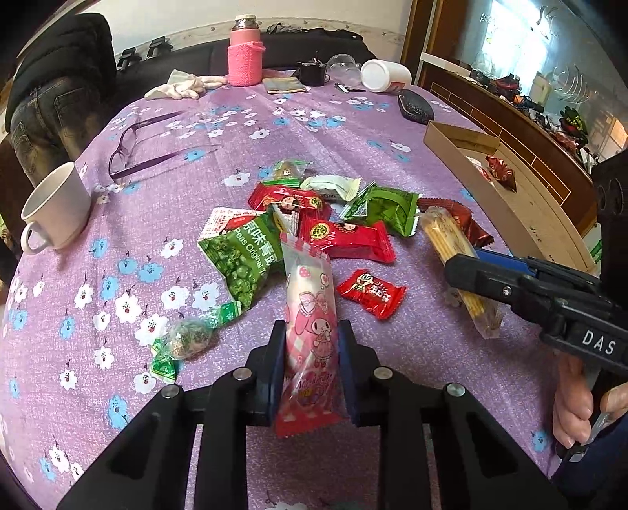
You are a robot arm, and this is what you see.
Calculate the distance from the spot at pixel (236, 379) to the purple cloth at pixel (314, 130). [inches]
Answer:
12.0
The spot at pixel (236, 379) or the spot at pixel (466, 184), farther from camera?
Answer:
spot at pixel (466, 184)
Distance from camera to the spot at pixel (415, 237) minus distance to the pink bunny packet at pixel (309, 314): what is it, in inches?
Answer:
3.7
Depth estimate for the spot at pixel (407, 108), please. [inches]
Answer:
13.7
